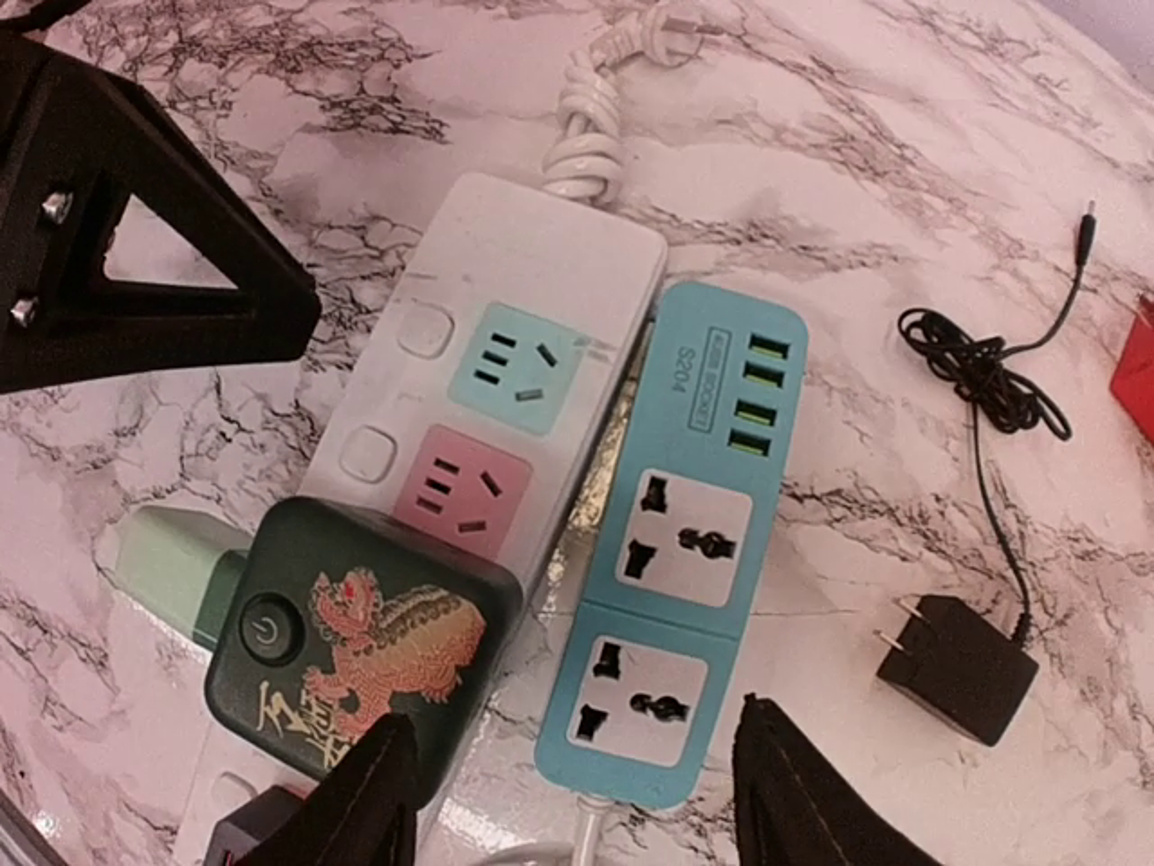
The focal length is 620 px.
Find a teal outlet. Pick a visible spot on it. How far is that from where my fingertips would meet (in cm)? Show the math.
Where the fingertips would meet: at (569, 744), depth ≈ 9.4 cm
Teal outlet: at (518, 365), depth ≈ 18.6 cm
Ahead = object depth − fingertip depth = 18.6 − 9.4 = 9.2 cm
Right of the fingertips ≈ -1.4 cm
Down from the fingertips ≈ -7.1 cm
Distance = √(ahead² + right² + down²) = √(9.2² + (-1.4)² + (-7.1)²) = 11.7 cm
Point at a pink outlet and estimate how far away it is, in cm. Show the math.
Location: (462, 495)
Edges: (412, 470), (515, 514)
Apparent size = √((515 − 412)² + (514 − 470)²) = 112 px
Actual size ≈ 3.3 cm
Depth = focal length × actual size / apparent size = 620 × 3.3 / 112 = 18.3 cm
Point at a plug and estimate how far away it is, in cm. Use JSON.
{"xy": [951, 663], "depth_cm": 16.6}
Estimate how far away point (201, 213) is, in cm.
10.2
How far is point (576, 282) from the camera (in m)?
0.190
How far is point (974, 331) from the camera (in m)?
0.214
